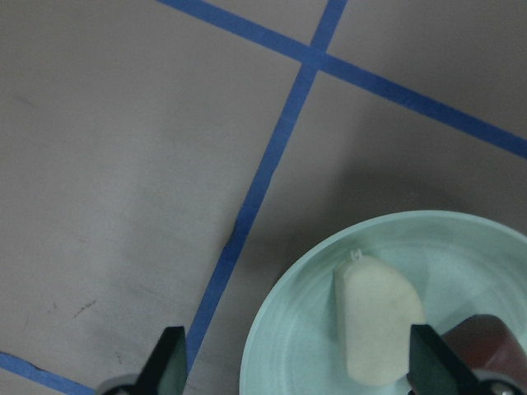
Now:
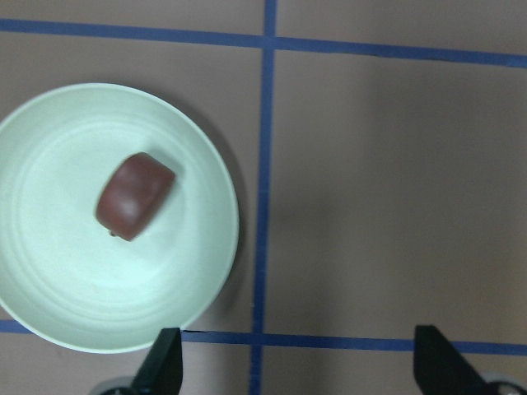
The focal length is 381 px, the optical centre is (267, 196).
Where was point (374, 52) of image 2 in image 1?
out of view
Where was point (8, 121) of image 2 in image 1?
[356, 228]
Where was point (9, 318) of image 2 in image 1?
out of view
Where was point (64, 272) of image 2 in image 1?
out of view
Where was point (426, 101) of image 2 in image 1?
out of view
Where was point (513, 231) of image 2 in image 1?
out of view
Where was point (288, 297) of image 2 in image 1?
out of view
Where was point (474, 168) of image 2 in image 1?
out of view
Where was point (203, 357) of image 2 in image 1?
out of view
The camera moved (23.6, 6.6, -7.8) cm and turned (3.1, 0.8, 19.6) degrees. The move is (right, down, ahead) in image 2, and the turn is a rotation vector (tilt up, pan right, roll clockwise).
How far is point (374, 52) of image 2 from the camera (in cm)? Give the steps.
Same point in image 1: out of view, so can't triangulate
Estimated depth ≈ 30.7 cm
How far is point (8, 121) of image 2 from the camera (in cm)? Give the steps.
Same point in image 1: (356, 228)
Lens distortion: small
Corrected for the turn = (356, 228) rotated by (-3.1, -0.8, -19.6) degrees = (360, 217)
Parallax in x = 360 - 8 = 352 px
Pixels from centre = 360 - 267 = 93 px
Depth = (focal length · move right - pixels from centre · move ahead) / parallax = (381 · 23.6 - 93 · (-7.8)) / 352 = (8991.6 - (-725.4)) / 352 = 9717 / 352 = 27.6 cm
